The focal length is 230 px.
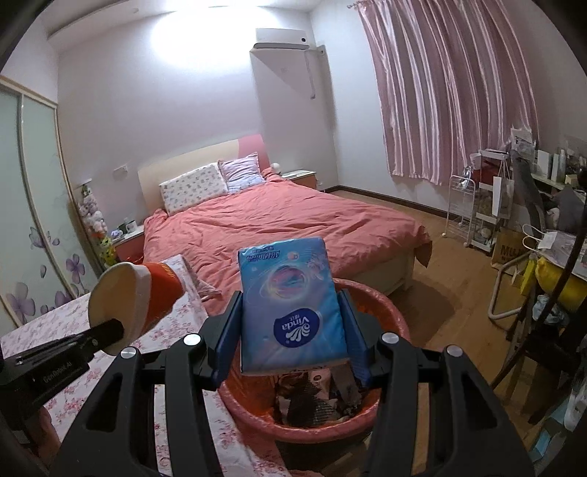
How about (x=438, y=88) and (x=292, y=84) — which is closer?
(x=438, y=88)

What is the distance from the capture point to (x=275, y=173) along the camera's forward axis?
2492mm

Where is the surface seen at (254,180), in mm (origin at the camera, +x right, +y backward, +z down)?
(-397, -2294, -619)

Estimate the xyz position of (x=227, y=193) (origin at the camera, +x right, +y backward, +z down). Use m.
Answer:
(-0.654, -2.181, -0.470)

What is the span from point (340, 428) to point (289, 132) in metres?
2.94

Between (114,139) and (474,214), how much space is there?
3453 millimetres

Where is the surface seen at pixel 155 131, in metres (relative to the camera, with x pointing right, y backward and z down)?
(-1.450, -1.872, -1.140)

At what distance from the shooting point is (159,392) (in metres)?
0.20

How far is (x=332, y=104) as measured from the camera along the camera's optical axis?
8.968 ft

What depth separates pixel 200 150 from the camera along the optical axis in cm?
215.0

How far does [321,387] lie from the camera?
14.65 inches

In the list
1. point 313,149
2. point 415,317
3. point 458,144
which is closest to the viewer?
point 415,317

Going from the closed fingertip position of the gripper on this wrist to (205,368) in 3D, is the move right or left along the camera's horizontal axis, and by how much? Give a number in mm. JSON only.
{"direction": "left", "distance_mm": 30}

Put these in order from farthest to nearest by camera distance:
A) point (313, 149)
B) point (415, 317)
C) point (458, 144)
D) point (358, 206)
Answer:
point (313, 149) > point (458, 144) > point (358, 206) > point (415, 317)

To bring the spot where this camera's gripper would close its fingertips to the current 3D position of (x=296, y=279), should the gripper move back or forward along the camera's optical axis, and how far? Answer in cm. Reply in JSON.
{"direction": "back", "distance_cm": 2.4}

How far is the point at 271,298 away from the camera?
10.0cm

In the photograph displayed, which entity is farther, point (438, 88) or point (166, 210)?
point (166, 210)

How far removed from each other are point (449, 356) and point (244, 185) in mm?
2334

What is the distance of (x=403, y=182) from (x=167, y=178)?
257.3cm

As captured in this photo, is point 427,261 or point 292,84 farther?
point 292,84

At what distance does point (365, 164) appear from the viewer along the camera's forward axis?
8.886 feet

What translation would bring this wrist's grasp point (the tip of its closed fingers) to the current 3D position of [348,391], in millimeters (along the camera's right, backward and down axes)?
(109, -234, 261)

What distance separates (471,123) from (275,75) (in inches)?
89.86

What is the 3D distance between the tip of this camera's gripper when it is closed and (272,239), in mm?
1021

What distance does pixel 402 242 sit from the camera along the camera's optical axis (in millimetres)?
983

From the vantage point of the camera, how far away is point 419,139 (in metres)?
1.89

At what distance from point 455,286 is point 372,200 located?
177.3 centimetres
